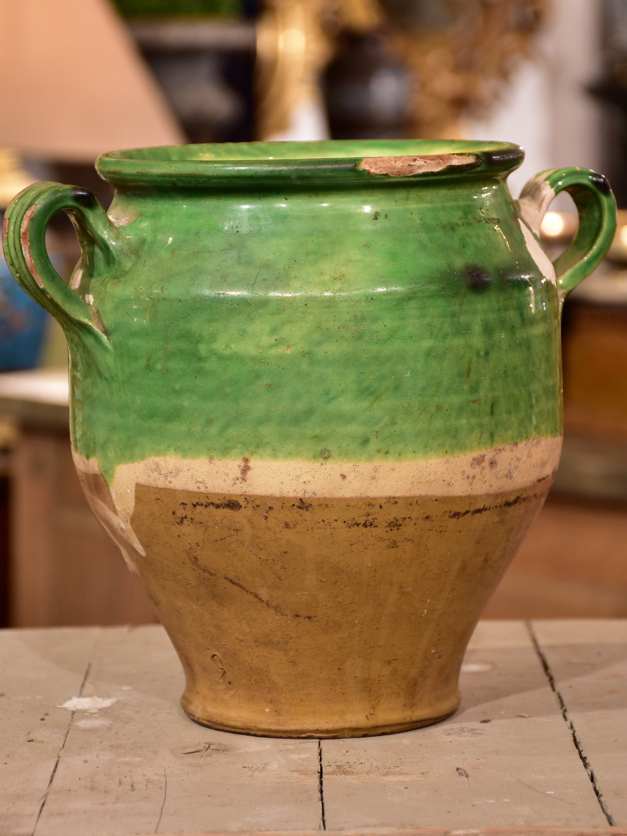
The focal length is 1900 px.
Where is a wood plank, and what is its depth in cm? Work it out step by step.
Location: (470, 756)
Edge pixels: (324, 804), (565, 724)
Size in pixels = sqrt((565 - 324)**2 + (804 - 724)**2) = 254 px
True size ~ 11.4 cm
Distance from the camera = focal length * true size / size in pixels = 1900 * 11.4 / 254 = 85.3 cm
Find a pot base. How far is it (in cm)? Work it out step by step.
Location: (322, 733)
Edge pixels: (194, 721), (455, 711)
Size in pixels = sqrt((455 - 194)**2 + (721 - 711)**2) = 261 px
True size ~ 12.2 cm
Distance from the camera = focal length * true size / size in pixels = 1900 * 12.2 / 261 = 88.8 cm
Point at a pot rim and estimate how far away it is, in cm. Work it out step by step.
Location: (306, 163)
Edge pixels: (98, 170), (523, 156)
Size in pixels = sqrt((523 - 98)**2 + (170 - 156)**2) = 425 px
True size ~ 18.9 cm
Distance from the camera = focal length * true size / size in pixels = 1900 * 18.9 / 425 = 84.5 cm
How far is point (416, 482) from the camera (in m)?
0.83
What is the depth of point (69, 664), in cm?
98.8
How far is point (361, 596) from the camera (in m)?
0.85
